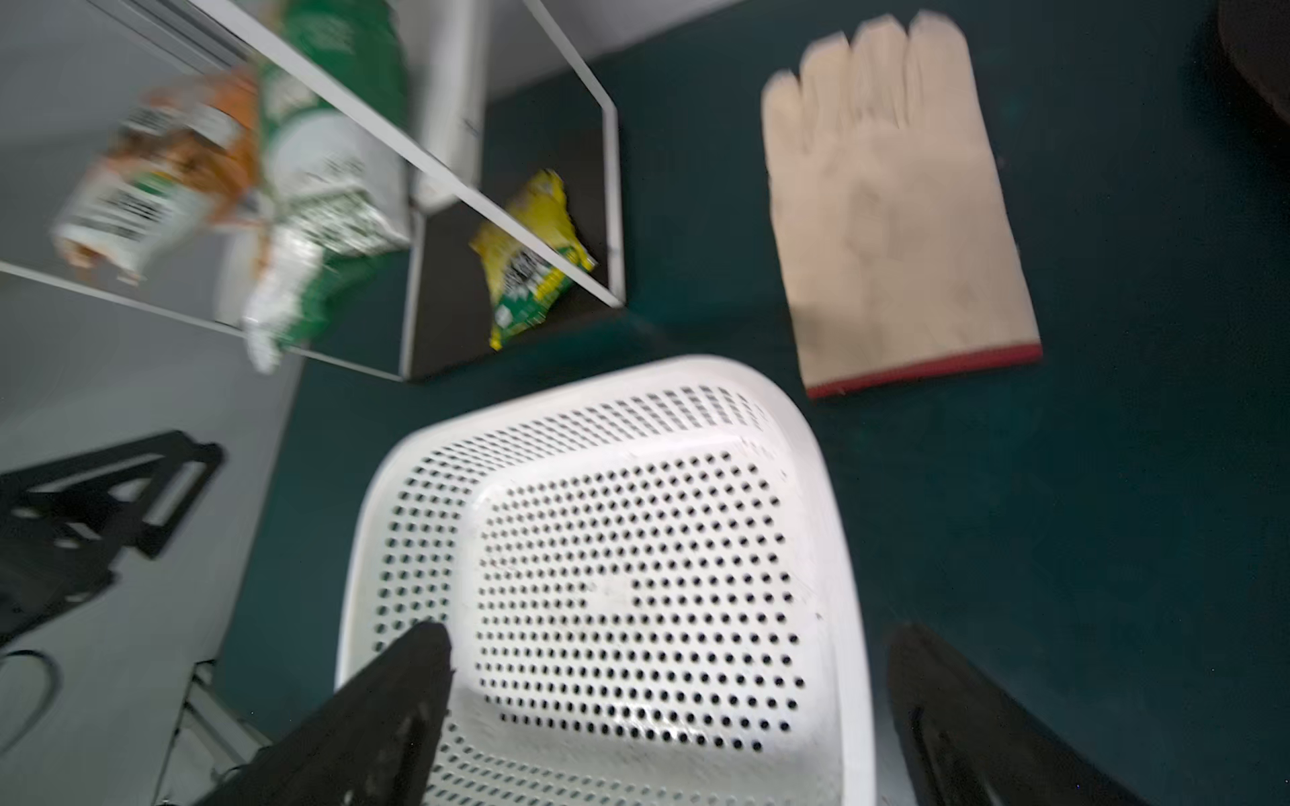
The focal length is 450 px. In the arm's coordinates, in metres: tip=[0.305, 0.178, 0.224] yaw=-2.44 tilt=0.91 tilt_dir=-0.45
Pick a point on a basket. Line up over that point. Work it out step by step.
Basket: at (611, 527)
Spot straight below the gripper: (821, 598)
Gap right in the picture ≈ -0.147 m
Gap up in the picture ≈ 0.041 m
Picture right, in the arm's axes = (cos(yaw), sin(yaw)) = (cos(-2.44), sin(-2.44)) = (-0.764, -0.645)
Picture up, in the arm's axes = (-sin(yaw), cos(yaw)) = (0.645, -0.764)
Move = gap right · picture right + gap up · picture up = -0.147 · (-0.764, -0.645) + 0.041 · (0.645, -0.764) = (0.139, 0.063) m
New position = tip + move = (0.305, 0.178) + (0.139, 0.063) = (0.444, 0.241) m
Length of the move = √(0.139² + 0.063²) = 0.153 m
Already lined up (within 0.02 m)? 0.153 ≥ 0.02, so no
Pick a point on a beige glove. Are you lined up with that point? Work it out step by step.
Beige glove: at (889, 216)
Spot straight below the gripper: (821, 598)
Gap right in the picture ≈ 0.069 m
Gap up in the picture ≈ 0.214 m
Picture right, in the arm's axes = (cos(yaw), sin(yaw)) = (cos(-2.44), sin(-2.44)) = (-0.764, -0.645)
Picture up, in the arm's axes = (-sin(yaw), cos(yaw)) = (0.645, -0.764)
Move = gap right · picture right + gap up · picture up = 0.069 · (-0.764, -0.645) + 0.214 · (0.645, -0.764) = (0.085, -0.208) m
New position = tip + move = (0.305, 0.178) + (0.085, -0.208) = (0.390, -0.030) m
Length of the move = √(0.085² + (-0.208)²) = 0.225 m
Lined up (within 0.02 m)? 0.225 ≥ 0.02, so no
